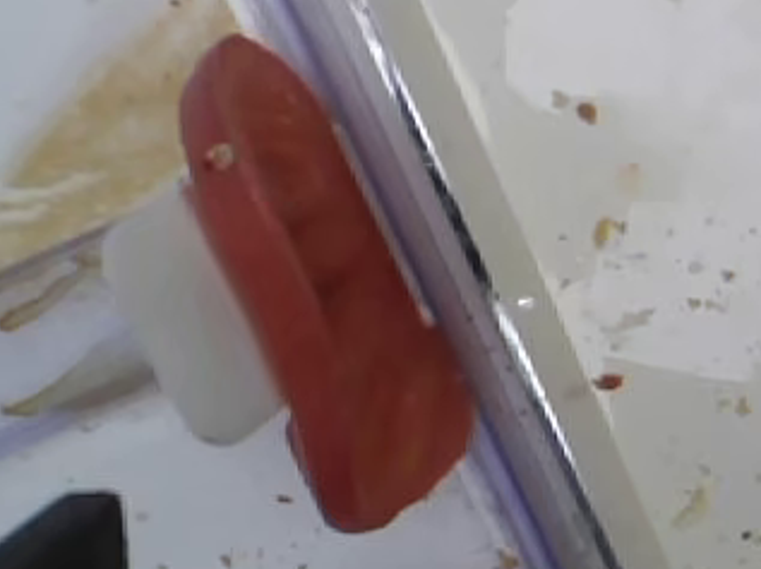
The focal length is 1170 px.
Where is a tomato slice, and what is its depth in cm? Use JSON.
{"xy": [373, 385], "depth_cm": 19.5}
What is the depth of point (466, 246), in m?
0.224
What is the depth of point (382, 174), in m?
0.223
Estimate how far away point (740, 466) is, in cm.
24.5
